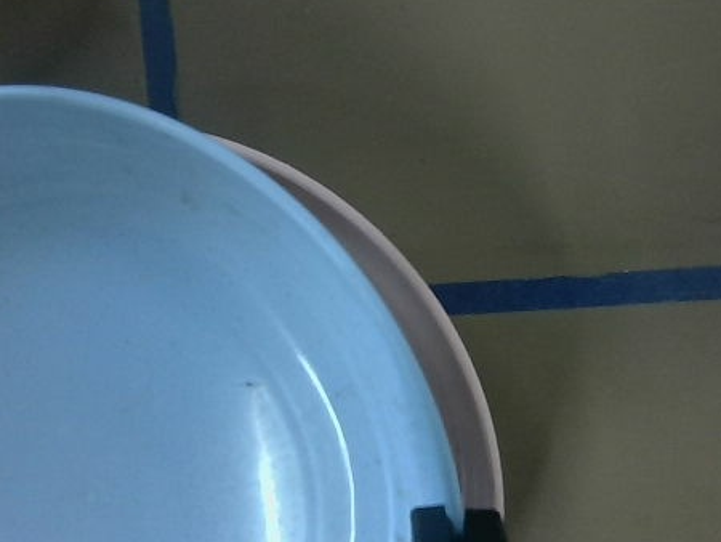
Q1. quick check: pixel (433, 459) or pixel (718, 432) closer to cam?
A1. Pixel (433, 459)

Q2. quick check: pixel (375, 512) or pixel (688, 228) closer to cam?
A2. Pixel (375, 512)

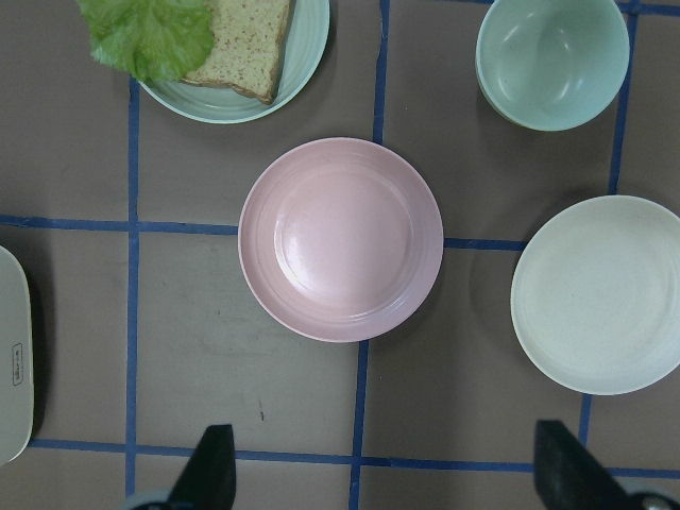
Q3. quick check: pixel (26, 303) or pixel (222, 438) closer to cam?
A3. Pixel (222, 438)

